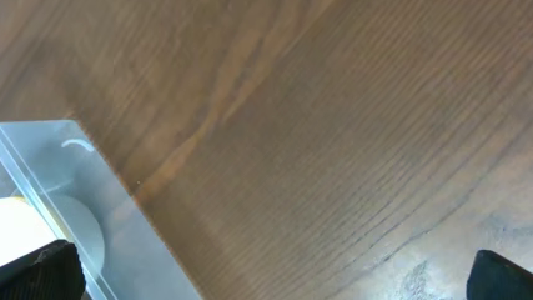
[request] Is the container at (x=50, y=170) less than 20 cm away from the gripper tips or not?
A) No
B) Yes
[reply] A) No
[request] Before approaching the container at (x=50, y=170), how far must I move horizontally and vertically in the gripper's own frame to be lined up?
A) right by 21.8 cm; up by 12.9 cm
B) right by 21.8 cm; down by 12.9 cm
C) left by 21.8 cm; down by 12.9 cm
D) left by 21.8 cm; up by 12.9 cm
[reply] C) left by 21.8 cm; down by 12.9 cm
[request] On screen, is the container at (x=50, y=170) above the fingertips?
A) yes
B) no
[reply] A) yes
